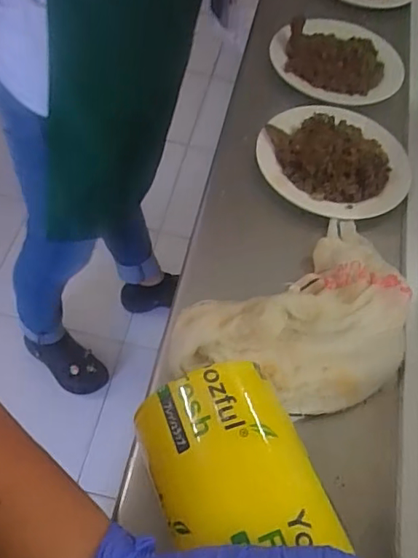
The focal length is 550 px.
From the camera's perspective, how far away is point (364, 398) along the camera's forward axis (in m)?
0.403

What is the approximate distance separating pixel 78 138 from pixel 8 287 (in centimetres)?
77.3

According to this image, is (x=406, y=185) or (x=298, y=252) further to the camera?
(x=406, y=185)

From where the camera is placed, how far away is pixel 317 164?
0.519m

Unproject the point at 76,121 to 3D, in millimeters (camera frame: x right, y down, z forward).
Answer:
(-188, -220, 797)

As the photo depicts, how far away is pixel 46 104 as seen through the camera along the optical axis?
2.332 feet

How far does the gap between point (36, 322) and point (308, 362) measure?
0.954 m

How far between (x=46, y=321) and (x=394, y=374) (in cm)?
96.2

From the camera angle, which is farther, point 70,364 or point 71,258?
point 70,364

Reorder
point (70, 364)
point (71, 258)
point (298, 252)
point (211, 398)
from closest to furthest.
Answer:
point (211, 398) → point (298, 252) → point (71, 258) → point (70, 364)

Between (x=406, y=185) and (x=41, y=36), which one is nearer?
(x=406, y=185)

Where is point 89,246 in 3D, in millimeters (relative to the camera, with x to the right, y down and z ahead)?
(-219, -56, 1007)

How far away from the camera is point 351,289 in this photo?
438 mm

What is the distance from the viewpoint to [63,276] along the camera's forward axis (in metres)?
1.110

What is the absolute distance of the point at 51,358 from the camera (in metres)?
1.294

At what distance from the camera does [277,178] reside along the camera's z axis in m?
0.528

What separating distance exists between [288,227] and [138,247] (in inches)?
32.20

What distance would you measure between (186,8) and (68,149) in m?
0.262

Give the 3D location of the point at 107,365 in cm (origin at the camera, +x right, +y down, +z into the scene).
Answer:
(-26.2, 22.5, 139.4)

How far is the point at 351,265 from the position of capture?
447 mm

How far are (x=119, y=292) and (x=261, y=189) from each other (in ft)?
3.250

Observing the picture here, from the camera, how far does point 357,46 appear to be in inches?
25.94

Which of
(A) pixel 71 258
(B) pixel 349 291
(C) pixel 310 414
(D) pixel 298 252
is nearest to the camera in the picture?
(C) pixel 310 414
